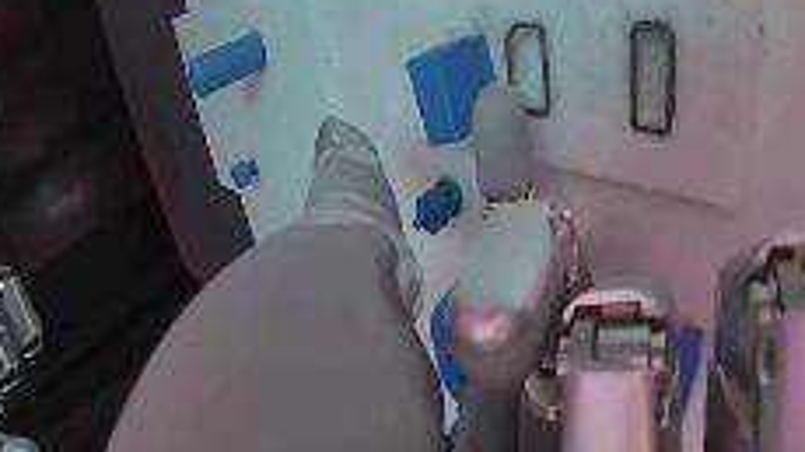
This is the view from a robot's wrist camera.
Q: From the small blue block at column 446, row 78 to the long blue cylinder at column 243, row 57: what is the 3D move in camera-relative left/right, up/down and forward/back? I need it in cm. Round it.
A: Left by 10 cm, up by 4 cm, forward by 9 cm
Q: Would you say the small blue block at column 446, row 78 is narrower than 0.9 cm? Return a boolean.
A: False
